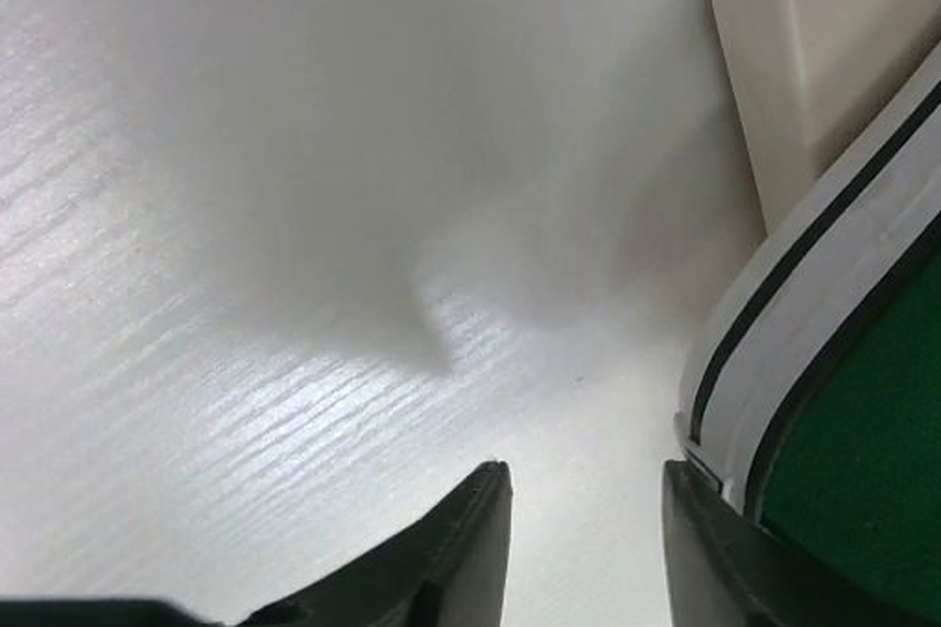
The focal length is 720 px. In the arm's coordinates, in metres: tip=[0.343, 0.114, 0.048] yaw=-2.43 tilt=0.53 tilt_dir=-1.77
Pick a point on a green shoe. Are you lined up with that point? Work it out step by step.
Green shoe: at (921, 391)
Spot straight below the gripper: (527, 402)
Error right in the picture ≈ 0.053 m
Error up in the picture ≈ 0.025 m
Picture right, in the arm's axes = (cos(yaw), sin(yaw)) = (cos(-2.43), sin(-2.43)) = (-0.757, -0.653)
Picture up, in the arm's axes = (-sin(yaw), cos(yaw)) = (0.653, -0.757)
Move = error right × picture right + error up × picture up = 0.053 × (-0.757, -0.653) + 0.025 × (0.653, -0.757) = (-0.024, -0.054) m
Target = tip + move = (0.343, 0.114) + (-0.024, -0.054) = (0.319, 0.060) m
Distance to move = √((-0.024)² + (-0.054)²) = 0.059 m
Lined up (within 0.02 m)? 0.059 ≥ 0.02, so no
